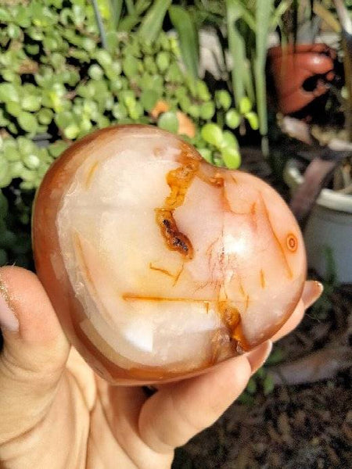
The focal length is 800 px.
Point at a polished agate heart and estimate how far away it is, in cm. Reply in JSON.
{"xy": [162, 256], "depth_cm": 22.3}
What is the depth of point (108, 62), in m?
0.319
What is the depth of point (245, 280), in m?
0.226
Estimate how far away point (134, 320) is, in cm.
22.2
